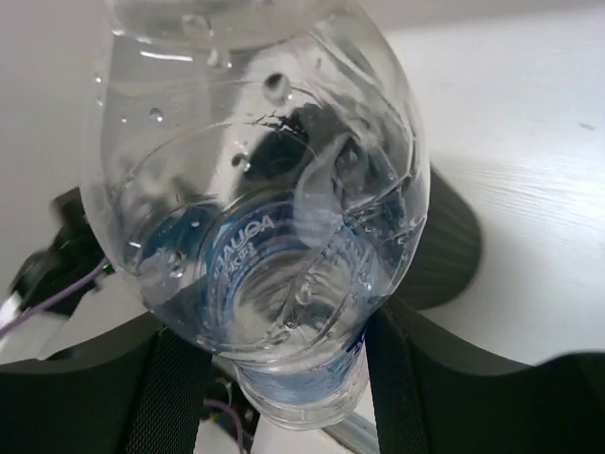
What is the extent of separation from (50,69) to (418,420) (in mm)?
877

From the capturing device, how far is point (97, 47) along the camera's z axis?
0.780 metres

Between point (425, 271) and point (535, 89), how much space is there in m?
0.332

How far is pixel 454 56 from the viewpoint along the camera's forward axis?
60.4 centimetres

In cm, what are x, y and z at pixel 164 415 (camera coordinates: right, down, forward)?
(-3.3, 4.5, 9.4)

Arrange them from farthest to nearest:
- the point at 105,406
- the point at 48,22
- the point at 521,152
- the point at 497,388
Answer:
1. the point at 48,22
2. the point at 521,152
3. the point at 105,406
4. the point at 497,388

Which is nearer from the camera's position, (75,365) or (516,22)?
(75,365)

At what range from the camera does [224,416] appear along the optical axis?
0.777m

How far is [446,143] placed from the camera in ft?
1.934

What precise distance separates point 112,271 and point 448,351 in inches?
20.81

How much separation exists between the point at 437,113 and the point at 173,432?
1.982ft

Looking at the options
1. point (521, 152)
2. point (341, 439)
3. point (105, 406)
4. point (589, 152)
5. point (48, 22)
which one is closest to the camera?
point (105, 406)

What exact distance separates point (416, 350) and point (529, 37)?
0.611 m

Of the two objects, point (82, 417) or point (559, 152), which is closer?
point (82, 417)

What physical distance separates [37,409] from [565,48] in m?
0.643

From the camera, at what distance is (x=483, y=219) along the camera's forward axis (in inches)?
21.22

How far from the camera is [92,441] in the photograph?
6.6 cm

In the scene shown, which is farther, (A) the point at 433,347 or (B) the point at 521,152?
(B) the point at 521,152

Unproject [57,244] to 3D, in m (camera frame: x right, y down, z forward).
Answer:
(-0.306, 0.022, 0.497)

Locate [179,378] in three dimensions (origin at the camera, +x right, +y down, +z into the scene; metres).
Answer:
(-0.032, 0.039, 0.104)

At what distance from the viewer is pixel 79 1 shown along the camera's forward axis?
29.26 inches

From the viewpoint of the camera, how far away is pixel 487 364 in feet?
0.224

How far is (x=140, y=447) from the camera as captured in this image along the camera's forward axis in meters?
0.081
